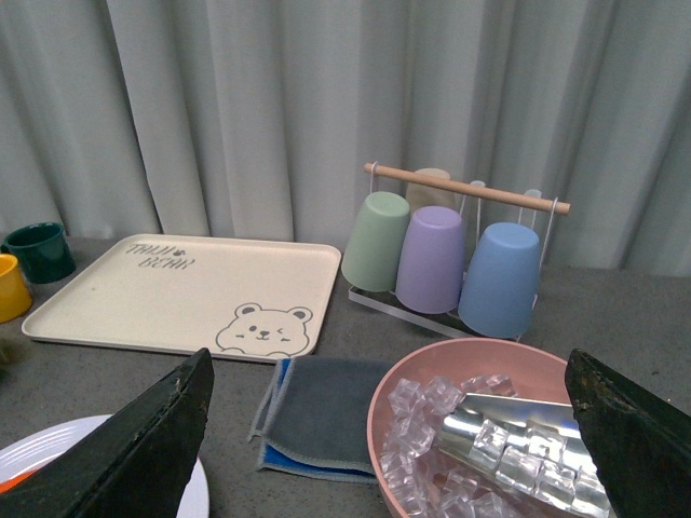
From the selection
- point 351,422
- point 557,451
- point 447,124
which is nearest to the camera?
point 557,451

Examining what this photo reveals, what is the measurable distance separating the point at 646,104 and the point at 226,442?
65.6 cm

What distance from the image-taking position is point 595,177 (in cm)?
63.9

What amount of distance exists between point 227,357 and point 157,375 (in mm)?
79

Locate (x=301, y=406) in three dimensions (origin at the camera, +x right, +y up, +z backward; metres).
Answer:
(-0.044, -0.140, -0.423)

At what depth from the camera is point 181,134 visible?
0.640m

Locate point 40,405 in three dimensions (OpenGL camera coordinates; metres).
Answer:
(-0.322, -0.149, -0.448)

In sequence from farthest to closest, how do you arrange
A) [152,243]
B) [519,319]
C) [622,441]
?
[152,243]
[519,319]
[622,441]

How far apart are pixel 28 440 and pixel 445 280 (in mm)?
420

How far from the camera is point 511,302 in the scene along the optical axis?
1.421 ft

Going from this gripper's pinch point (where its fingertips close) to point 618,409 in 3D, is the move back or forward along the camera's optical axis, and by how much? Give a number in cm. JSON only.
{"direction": "back", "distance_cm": 1.8}

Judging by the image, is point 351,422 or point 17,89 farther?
point 17,89

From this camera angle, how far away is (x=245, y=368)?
1.617 feet

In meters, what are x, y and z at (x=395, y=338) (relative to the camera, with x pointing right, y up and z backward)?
(0.062, -0.092, -0.536)

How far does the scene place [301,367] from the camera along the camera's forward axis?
0.459 metres

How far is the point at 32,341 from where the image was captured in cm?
53.7

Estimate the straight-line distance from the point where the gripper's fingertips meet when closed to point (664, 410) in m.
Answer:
0.055

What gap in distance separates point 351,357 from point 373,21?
0.415m

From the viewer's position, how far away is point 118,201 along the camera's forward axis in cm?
71.7

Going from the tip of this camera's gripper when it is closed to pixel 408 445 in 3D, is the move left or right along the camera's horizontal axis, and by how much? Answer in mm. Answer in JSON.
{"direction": "right", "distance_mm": 38}

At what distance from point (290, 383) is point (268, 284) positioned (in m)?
0.223

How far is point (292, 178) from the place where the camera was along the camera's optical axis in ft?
2.234

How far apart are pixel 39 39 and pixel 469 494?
74.3cm

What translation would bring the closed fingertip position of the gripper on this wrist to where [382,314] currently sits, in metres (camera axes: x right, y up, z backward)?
(0.041, -0.045, -0.477)

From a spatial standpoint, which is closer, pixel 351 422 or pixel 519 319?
pixel 351 422

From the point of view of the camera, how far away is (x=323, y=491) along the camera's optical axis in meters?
0.363
